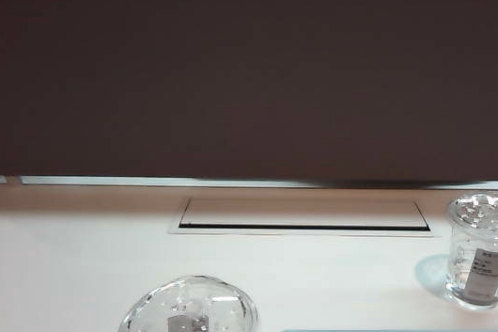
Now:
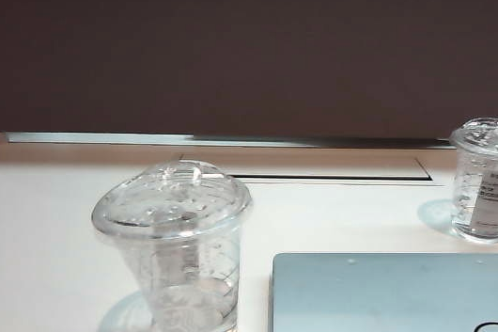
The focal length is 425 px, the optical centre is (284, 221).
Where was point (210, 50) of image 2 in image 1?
[215, 102]
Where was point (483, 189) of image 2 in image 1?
[476, 265]
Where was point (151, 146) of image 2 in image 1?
[159, 188]
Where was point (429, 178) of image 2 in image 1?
[427, 227]
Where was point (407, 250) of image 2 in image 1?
[403, 319]
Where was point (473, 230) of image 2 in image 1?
[466, 297]
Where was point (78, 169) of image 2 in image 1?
[90, 219]
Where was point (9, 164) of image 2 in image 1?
[24, 212]
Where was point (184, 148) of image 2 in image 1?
[192, 189]
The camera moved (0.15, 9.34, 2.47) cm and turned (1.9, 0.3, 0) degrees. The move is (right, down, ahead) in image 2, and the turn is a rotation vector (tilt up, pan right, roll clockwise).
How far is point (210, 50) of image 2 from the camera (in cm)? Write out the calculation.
Match in image 1: (215, 102)
Lens distortion: small
Without the rotation = (215, 102) rotated by (-1.9, -0.3, 0) degrees = (213, 117)
Parallax in y = 117 - 50 = 67 px
Pixels from centre = 117 - 221 = -104 px
Depth = (focal length * move down - pixels from centre * move ahead) / parallax = (425 * 9.34 - (-104) * 2.47) / 67 = (3969.5 - (-256.88)) / 67 = 4226.38 / 67 = 63.1 cm
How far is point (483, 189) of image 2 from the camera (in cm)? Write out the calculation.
Match in image 1: (476, 265)
Lens distortion: small
Without the rotation = (476, 265) rotated by (-1.9, -0.3, 0) degrees = (474, 279)
Parallax in y = 279 - 189 = 90 px
Pixels from centre = 279 - 221 = 58 px
Depth = (focal length * move down - pixels from centre * move ahead) / parallax = (425 * 9.34 - 58 * 2.47) / 90 = (3969.5 - 143.26) / 90 = 3826.24 / 90 = 42.5 cm
